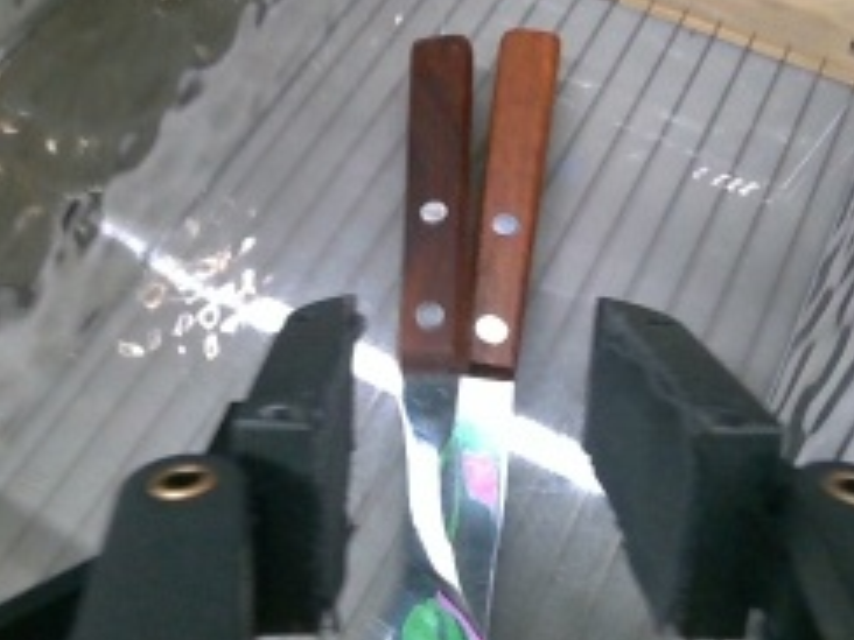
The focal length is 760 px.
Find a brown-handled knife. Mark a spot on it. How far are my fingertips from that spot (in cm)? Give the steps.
Where the fingertips would meet: pixel (458, 345), depth: about 11.2 cm
Brown-handled knife: pixel (467, 239), depth: about 18.7 cm
Ahead = object depth - fingertip depth = 18.7 - 11.2 = 7.5 cm
Right of the fingertips: about 0.8 cm
Down from the fingertips: about -2.1 cm
Distance = sqrt(ahead^2 + right^2 + down^2) = sqrt(7.5^2 + 0.8^2 + (-2.1)^2) = 7.8 cm
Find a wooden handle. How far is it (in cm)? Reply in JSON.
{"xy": [530, 47], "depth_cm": 20.6}
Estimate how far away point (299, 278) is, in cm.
19.1
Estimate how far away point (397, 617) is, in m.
0.156
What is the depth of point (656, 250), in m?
0.191
